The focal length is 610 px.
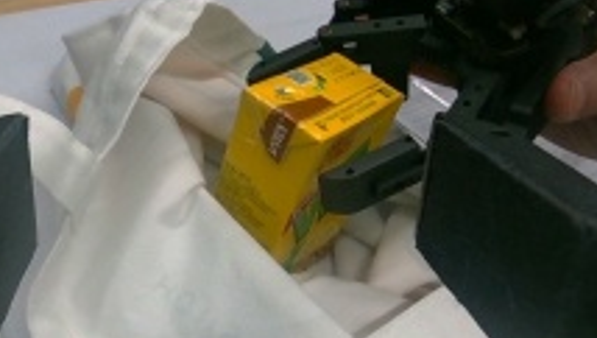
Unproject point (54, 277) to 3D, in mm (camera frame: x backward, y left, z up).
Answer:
(-237, 101, -45)

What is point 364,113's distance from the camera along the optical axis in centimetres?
25.6

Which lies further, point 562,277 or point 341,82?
point 341,82

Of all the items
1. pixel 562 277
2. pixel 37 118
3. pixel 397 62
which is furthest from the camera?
pixel 397 62

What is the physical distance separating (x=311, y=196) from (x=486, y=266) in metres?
0.16

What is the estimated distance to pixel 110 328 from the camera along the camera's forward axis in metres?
0.24

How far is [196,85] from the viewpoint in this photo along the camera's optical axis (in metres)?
0.33

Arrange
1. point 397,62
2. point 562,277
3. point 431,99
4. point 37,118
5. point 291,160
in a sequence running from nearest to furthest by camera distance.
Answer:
point 562,277 → point 37,118 → point 291,160 → point 397,62 → point 431,99

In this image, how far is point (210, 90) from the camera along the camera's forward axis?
0.33 meters

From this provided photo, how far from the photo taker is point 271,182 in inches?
10.04

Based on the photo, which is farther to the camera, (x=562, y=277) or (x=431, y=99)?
(x=431, y=99)

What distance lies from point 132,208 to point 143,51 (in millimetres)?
69

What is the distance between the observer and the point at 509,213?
0.301 feet

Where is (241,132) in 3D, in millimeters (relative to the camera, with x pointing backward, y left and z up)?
(-254, 25, 15)

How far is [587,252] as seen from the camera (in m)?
0.08

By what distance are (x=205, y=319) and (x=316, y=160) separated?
0.08 metres

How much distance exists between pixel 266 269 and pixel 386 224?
102 mm

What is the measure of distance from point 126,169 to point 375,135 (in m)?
0.11

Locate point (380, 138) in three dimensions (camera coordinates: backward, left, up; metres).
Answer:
(-0.281, -0.035, 0.014)

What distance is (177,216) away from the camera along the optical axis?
0.842 ft

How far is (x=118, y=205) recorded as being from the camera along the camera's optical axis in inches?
10.49

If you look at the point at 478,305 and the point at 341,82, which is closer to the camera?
the point at 478,305

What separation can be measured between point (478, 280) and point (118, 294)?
0.586 ft
